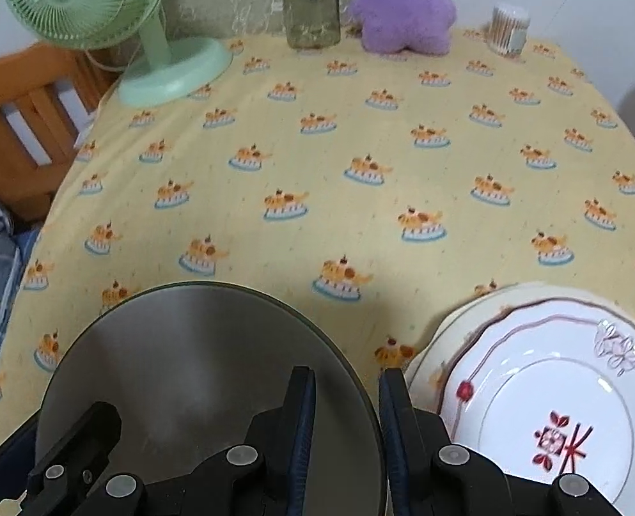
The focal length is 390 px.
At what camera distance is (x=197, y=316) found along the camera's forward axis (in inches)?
5.37

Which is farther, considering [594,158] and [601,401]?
[594,158]

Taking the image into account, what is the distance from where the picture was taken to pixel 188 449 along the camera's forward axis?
142mm

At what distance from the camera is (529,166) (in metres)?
0.345

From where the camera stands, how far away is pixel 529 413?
199 mm

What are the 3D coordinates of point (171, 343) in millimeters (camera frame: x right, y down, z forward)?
(-56, 31, 140)

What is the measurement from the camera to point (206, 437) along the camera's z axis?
14.4 centimetres

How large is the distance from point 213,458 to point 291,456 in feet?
0.056

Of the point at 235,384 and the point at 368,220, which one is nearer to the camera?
the point at 235,384

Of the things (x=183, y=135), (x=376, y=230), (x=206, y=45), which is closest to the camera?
(x=376, y=230)

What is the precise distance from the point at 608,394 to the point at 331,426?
0.675ft

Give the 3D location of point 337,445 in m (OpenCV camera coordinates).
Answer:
(0.005, 0.056, 0.109)

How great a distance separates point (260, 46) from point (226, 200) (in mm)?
303

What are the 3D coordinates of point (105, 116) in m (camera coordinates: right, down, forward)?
(-0.293, -0.196, 0.462)

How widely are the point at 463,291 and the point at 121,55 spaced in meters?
0.653

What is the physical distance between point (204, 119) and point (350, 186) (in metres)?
0.202

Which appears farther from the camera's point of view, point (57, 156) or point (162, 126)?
point (57, 156)

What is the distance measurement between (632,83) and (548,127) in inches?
18.17

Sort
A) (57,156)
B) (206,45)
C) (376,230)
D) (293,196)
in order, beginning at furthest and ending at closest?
1. (57,156)
2. (206,45)
3. (293,196)
4. (376,230)

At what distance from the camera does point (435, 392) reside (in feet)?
0.653

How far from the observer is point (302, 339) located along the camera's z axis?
12.1cm

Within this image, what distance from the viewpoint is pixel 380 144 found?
14.65 inches

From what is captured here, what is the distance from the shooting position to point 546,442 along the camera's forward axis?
188mm
